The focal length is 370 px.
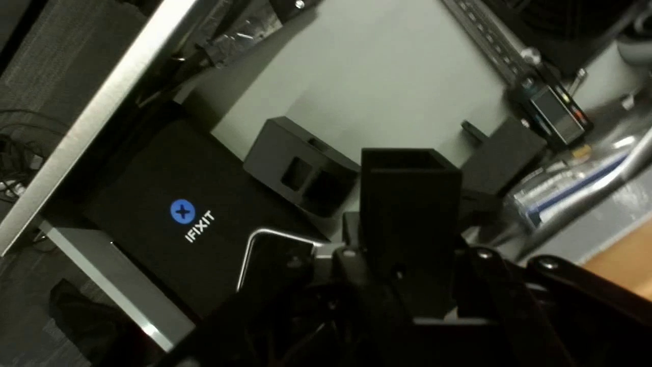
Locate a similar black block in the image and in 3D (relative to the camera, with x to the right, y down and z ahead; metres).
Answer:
(301, 167), at (-0.021, -0.013, 0.283)

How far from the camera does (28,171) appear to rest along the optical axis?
130.5 centimetres

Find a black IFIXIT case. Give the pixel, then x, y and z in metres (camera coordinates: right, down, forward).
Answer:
(167,203), at (-0.134, 0.015, 0.313)

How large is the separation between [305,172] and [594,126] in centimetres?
21.1

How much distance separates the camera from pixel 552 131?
26.9 centimetres

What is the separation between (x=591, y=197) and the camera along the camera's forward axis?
24.6 cm

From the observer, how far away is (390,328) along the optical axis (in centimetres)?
8.4

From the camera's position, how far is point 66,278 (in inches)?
54.53

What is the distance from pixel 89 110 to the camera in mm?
264

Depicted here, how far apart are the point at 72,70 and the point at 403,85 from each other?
51.86 inches

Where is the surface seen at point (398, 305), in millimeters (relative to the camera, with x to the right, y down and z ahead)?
(18, 30, 94)

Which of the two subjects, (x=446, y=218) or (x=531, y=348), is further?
(x=446, y=218)

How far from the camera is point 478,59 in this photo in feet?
0.932

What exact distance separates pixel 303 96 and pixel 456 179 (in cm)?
20.5

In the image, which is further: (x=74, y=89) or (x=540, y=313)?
(x=74, y=89)

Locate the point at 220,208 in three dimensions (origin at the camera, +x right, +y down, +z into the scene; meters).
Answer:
(-0.090, 0.020, 0.311)

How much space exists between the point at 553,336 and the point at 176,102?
0.303 metres

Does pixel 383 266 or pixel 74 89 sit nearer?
pixel 383 266

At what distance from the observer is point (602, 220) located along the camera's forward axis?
20.6cm
